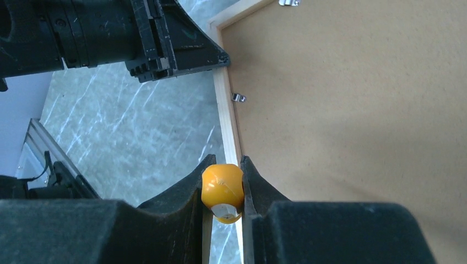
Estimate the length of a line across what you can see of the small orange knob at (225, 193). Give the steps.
Actual size ≈ 1.6 cm
Edges: (201, 193), (243, 193)
Size in pixels = 243 − 201 = 42 px
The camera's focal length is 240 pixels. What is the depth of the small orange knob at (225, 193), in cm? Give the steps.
Depth = focal length × actual size / size in pixels = 240 × 1.6 / 42 = 9.1 cm
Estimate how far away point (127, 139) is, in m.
0.390
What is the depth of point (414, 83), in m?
0.185
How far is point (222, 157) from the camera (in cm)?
28.6
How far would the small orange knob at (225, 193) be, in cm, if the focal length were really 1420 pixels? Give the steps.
Depth = focal length × actual size / size in pixels = 1420 × 1.6 / 42 = 54.1 cm
